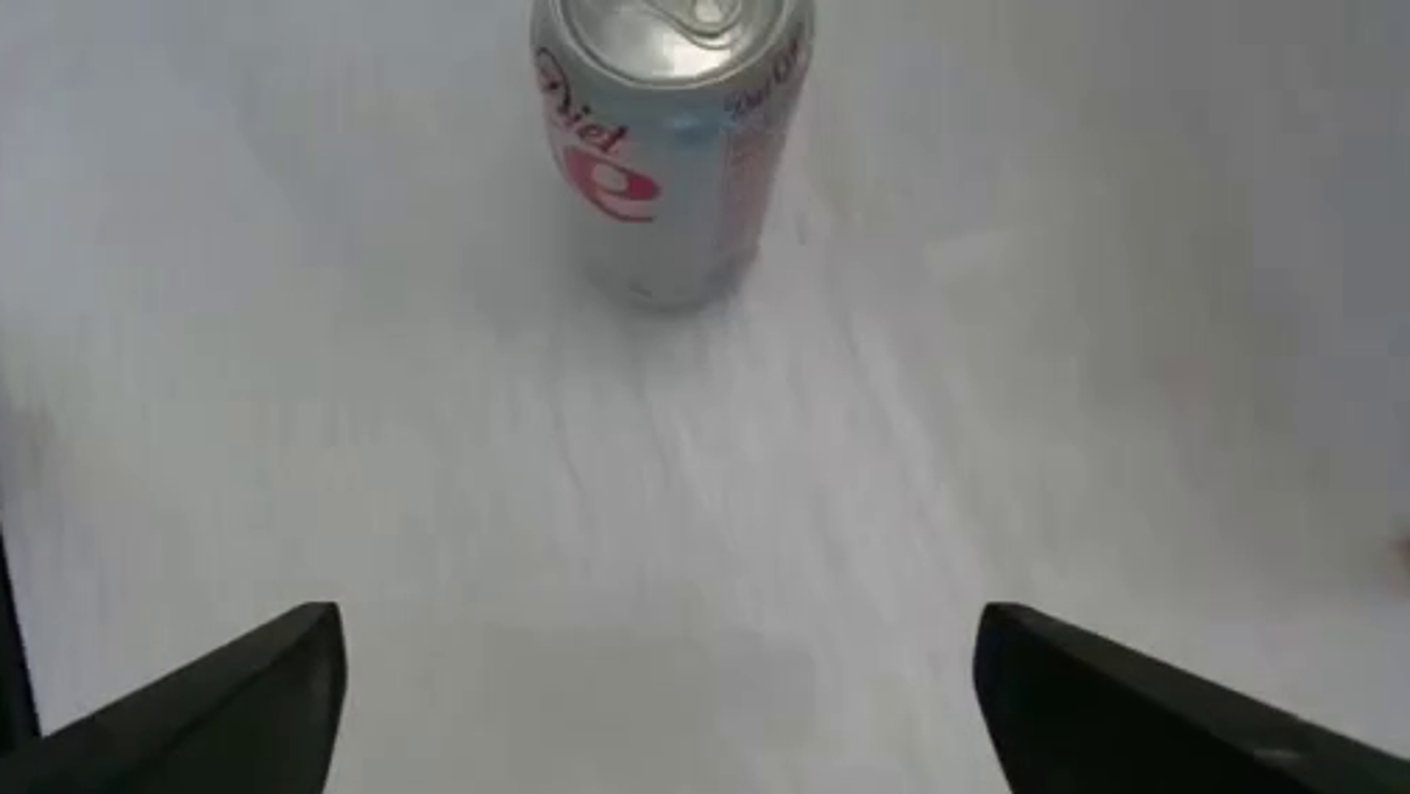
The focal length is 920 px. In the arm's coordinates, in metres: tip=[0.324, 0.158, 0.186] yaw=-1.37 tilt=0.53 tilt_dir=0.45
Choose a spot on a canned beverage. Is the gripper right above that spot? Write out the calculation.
Canned beverage: at (670, 73)
Spot straight below the gripper: (699, 651)
Gap right in the picture ≈ -0.002 m
Gap up in the picture ≈ 0.123 m
Picture right, in the arm's axes = (cos(yaw), sin(yaw)) = (cos(-1.37), sin(-1.37)) = (0.199, -0.980)
Picture up, in the arm's axes = (-sin(yaw), cos(yaw)) = (0.980, 0.199)
Move = gap right × picture right + gap up × picture up = -0.002 × (0.199, -0.980) + 0.123 × (0.980, 0.199) = (0.120, 0.026) m
Goal = tip + move = (0.324, 0.158) + (0.120, 0.026) = (0.444, 0.184) m
Distance to move = √(0.120² + 0.026²) = 0.123 m
Lined up (within 0.02 m)? 0.123 ≥ 0.02, so no
